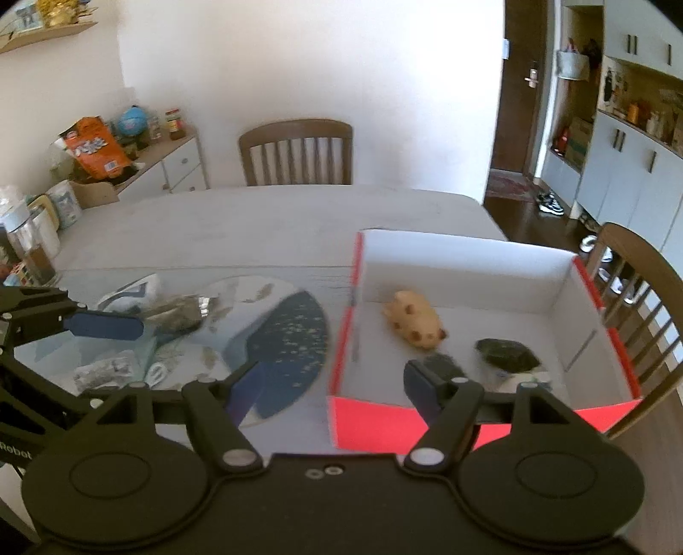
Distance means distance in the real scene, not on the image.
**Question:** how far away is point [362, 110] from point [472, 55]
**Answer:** That's roughly 51.8 centimetres.

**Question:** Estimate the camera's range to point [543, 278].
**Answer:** I'd say 34.3 centimetres.

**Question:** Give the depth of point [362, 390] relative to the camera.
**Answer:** It's about 32.1 centimetres away.

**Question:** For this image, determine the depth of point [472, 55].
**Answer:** Roughly 89.1 centimetres.

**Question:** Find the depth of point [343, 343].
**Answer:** That's 23.8 centimetres.

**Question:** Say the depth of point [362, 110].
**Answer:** About 111.8 centimetres from the camera.

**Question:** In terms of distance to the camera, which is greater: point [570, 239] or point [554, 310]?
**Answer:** Point [570, 239] is further.

